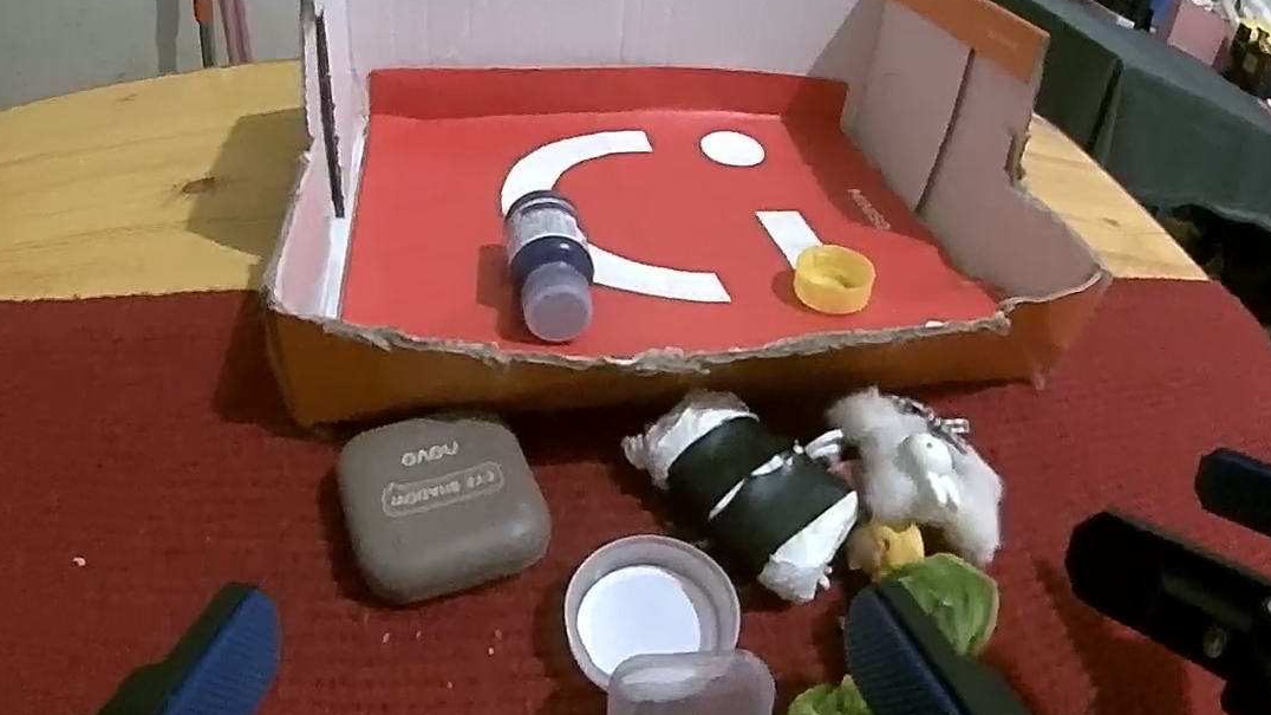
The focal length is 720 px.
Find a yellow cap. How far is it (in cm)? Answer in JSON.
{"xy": [835, 279], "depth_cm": 26.3}
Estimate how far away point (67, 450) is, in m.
0.19
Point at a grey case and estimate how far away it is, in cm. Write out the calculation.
Location: (443, 513)
Edges: (346, 528), (535, 479)
Size in the image = √((535 - 346)² + (528 - 479)²) = 195 px
True size ≈ 4.8 cm
Distance = focal length · true size / size in the image = 720 · 4.8 / 195 = 17.7 cm
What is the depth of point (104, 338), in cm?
22.8
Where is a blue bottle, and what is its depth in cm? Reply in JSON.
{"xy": [549, 265], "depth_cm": 22.1}
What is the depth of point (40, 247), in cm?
27.0
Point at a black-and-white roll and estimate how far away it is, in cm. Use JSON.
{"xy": [750, 501], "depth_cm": 17.5}
